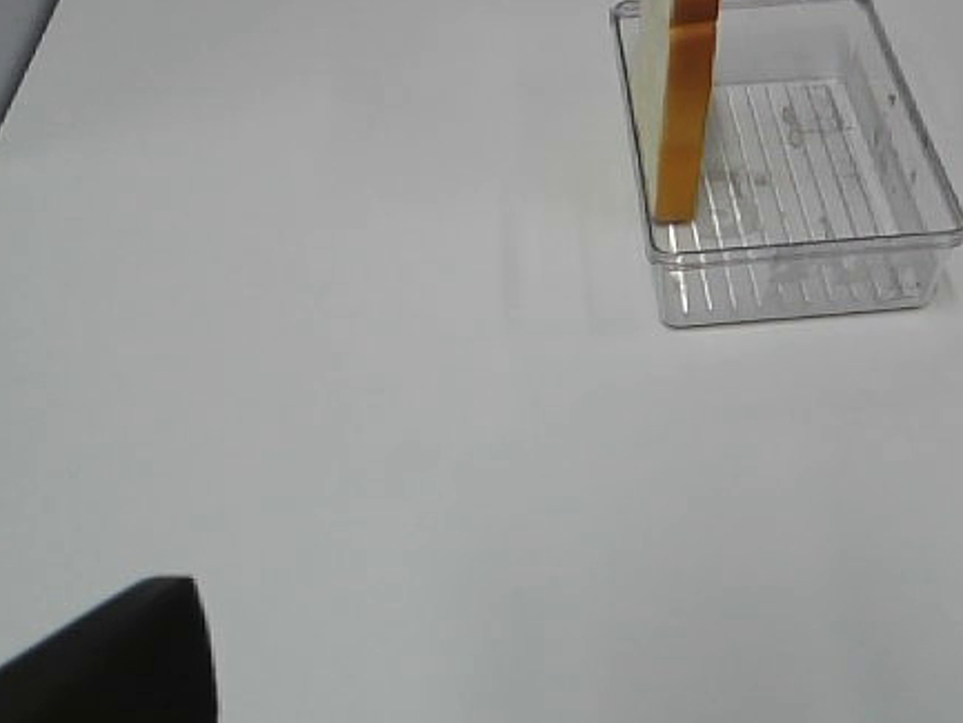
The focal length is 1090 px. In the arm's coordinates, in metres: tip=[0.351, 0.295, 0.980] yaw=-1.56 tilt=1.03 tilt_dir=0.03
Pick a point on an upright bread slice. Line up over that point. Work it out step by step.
Upright bread slice: pixel (679, 41)
Going straight down, the gripper lands: below the image
Offset right in the image ≈ 0.013 m
Offset up in the image ≈ 0.335 m
Image right, in the arm's axes = (cos(yaw), sin(yaw)) = (cos(-1.56), sin(-1.56)) = (0.011, -1.000)
Image up, in the arm's axes = (-sin(yaw), cos(yaw)) = (1.000, 0.011)
Move = offset right × image right + offset up × image up = 0.013 × (0.011, -1.000) + 0.335 × (1.000, 0.011) = (0.335, -0.009) m
New position = tip + move = (0.351, 0.295) + (0.335, -0.009) = (0.686, 0.286) m
Length of the move = √(0.335² + (-0.009)²) = 0.335 m
Lined up to begin with (within 0.02 m)? 0.335 ≥ 0.02, so no
